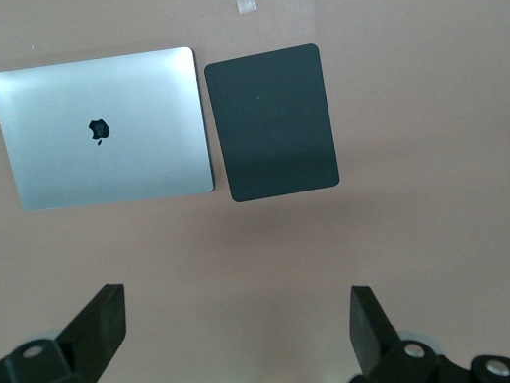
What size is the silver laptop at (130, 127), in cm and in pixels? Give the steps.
Real size ≈ 30.2 cm
Endpoints: (6, 145), (202, 118)
Apparent size = sqrt((202 - 6)^2 + (145 - 118)^2) = 198 px
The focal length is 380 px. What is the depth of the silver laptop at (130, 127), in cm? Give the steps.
Distance from the camera = focal length * real size / apparent size = 380 * 30.2 / 198 = 58.0 cm
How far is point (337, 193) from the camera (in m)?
0.566
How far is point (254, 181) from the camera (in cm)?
56.7
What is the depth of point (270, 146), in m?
0.555
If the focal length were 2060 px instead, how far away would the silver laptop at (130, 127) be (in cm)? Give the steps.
Distance from the camera = focal length * real size / apparent size = 2060 * 30.2 / 198 = 314.2 cm
